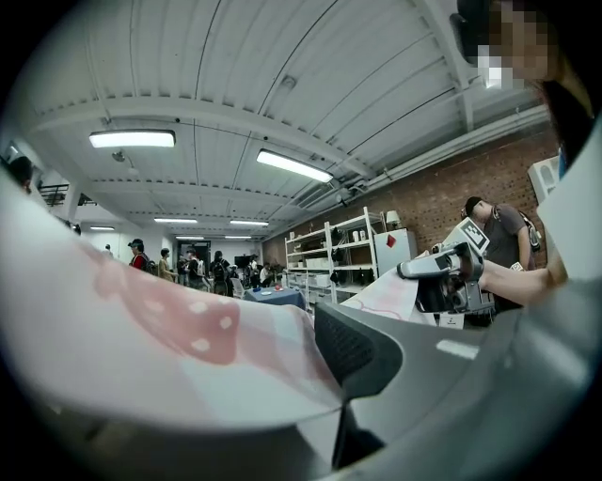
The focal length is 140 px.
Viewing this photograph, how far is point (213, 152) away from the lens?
5.746ft

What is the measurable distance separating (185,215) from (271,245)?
319.2 cm

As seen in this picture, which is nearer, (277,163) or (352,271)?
(277,163)

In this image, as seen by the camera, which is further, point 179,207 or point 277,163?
point 179,207

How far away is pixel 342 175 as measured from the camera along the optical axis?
2758mm

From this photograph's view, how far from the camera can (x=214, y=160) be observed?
6.272ft

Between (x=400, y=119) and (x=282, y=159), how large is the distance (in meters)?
1.696

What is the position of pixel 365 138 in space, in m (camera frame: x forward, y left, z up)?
(1.780, -0.947, 1.486)

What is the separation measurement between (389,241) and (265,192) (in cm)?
276.5

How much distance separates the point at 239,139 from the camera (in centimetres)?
163.4

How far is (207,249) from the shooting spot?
4.618m

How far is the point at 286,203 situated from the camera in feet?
11.913

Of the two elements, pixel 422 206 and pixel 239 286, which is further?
pixel 239 286

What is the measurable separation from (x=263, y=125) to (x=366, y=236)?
93.81 inches

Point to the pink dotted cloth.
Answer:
[187,329]

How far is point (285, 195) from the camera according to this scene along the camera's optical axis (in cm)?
349.8

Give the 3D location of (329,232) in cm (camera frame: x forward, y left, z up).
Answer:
(293.4, -57.1, 9.5)

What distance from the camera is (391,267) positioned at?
1871 millimetres
